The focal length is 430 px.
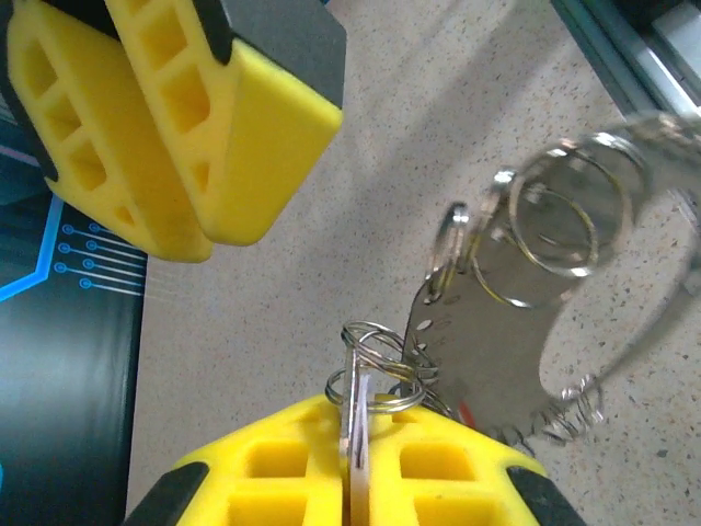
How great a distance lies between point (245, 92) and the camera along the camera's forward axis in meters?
0.075

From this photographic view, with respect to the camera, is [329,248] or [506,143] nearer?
[506,143]

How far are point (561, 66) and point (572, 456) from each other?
0.902ft

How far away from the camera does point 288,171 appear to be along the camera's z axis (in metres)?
0.092

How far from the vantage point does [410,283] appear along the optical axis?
362 mm

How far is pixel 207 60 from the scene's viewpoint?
2.94 inches

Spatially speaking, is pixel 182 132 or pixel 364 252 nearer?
pixel 182 132

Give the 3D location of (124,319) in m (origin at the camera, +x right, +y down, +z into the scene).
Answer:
(-0.381, 0.096, 0.713)

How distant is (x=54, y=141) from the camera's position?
9.8 centimetres

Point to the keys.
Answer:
(482, 329)

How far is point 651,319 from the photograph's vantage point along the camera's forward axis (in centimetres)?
24.1

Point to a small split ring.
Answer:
[375,373]

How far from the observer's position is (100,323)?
0.682 meters

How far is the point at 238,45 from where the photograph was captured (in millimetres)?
72

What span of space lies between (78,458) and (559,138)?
2.284 feet

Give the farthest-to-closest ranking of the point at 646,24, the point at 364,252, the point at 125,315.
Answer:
the point at 125,315, the point at 364,252, the point at 646,24

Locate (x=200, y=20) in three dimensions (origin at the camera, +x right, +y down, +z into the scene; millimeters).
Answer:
(-26, -42, 73)

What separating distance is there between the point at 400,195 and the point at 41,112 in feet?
1.058

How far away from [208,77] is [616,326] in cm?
26.4
